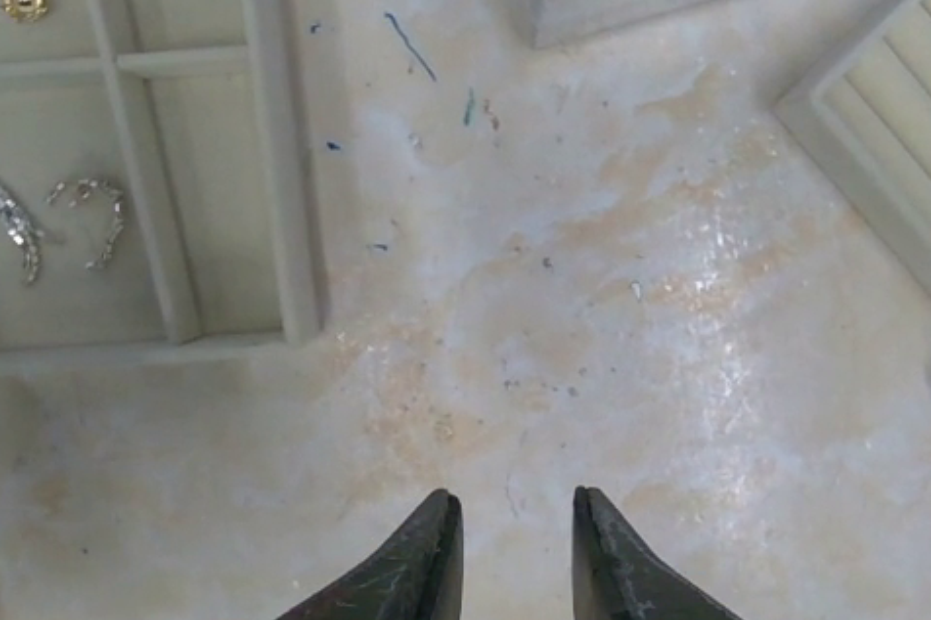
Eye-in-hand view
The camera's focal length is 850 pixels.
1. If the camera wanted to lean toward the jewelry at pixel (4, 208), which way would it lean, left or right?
left
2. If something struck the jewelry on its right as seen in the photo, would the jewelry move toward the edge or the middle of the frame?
the edge
